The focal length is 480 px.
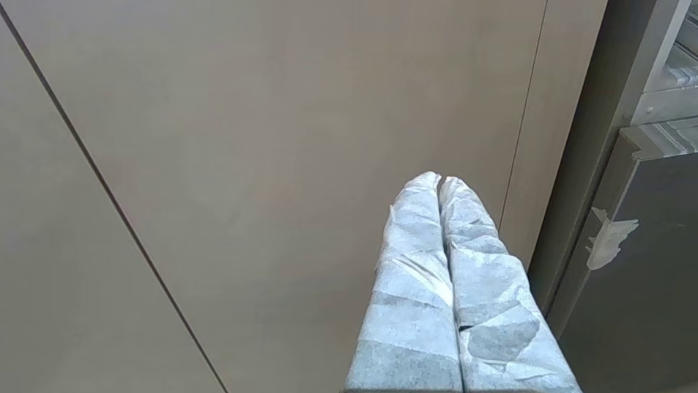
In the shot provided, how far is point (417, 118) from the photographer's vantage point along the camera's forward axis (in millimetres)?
562

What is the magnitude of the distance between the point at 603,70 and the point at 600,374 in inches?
26.07

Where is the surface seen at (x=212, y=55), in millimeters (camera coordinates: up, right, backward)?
(136, -130, -483)

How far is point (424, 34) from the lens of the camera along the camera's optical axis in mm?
494

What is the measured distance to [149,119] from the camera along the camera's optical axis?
0.520 meters

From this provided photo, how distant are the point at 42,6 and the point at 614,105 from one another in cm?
59.3

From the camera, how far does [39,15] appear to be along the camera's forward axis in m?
0.443

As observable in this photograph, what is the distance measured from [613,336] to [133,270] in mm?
806

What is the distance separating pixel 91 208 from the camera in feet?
1.920

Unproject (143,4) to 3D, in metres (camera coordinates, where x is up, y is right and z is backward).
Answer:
(0.168, -0.179, -0.446)

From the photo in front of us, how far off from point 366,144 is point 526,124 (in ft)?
0.676

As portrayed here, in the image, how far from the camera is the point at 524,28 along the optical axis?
50.4cm

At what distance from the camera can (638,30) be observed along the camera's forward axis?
500 millimetres

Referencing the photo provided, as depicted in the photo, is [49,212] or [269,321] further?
[269,321]

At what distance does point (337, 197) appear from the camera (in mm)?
625

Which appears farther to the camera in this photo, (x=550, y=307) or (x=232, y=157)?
(x=550, y=307)

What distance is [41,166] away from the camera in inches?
21.26

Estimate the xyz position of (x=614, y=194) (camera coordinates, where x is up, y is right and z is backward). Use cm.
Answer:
(0.3, 33.8, -57.5)

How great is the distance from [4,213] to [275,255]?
31.0cm

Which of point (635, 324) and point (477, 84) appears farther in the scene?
point (635, 324)

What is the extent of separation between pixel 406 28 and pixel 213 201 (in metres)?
0.308
